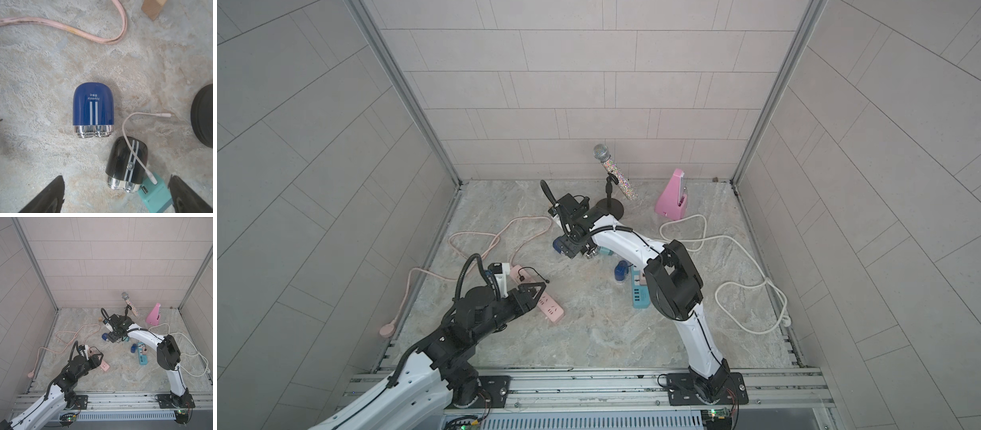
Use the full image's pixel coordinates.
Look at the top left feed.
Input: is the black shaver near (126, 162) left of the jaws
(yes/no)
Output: No.
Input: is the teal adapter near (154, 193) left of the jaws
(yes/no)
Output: No.
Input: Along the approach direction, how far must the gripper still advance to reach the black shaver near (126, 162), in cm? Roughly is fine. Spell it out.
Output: Five centimetres.
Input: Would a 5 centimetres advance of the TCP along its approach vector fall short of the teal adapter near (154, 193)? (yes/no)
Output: No.
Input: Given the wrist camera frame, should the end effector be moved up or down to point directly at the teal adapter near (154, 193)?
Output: Down.
